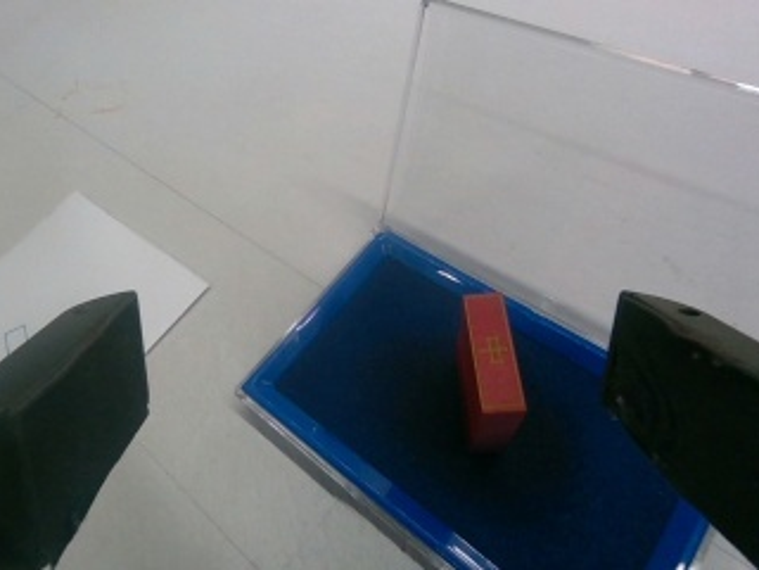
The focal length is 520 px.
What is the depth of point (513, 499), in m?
0.148
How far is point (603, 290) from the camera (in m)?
0.192
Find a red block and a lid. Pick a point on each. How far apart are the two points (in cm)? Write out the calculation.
Red block: pixel (492, 369), depth ≈ 12.4 cm
Lid: pixel (584, 203), depth ≈ 21.4 cm
Difference in the image plane ≈ 8.7 cm
Depth difference = 21.4 - 12.4 = 9.0 cm
Straight-line distance = sqrt(difference in the image plane^2 + depth difference^2) = sqrt(8.7^2 + 9.0^2) = 12.5 cm
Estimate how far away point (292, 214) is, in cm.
23.8
